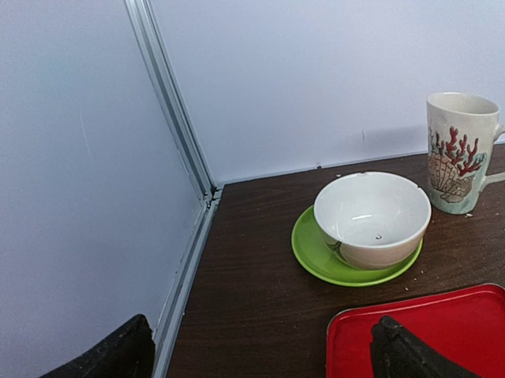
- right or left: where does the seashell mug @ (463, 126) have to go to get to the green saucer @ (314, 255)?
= left
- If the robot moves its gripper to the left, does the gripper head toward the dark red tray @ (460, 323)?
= no
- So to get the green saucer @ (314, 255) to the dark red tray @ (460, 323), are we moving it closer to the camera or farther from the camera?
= closer
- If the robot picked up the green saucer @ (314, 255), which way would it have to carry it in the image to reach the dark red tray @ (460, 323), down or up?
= down
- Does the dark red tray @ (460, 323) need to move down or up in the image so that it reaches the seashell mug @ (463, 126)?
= up
